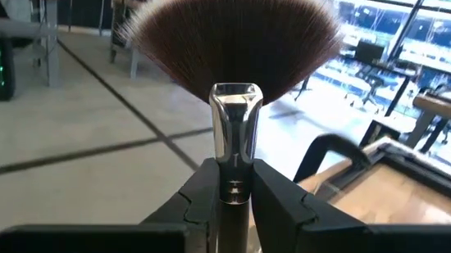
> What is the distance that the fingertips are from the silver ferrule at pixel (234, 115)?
Something like 2.8 centimeters.
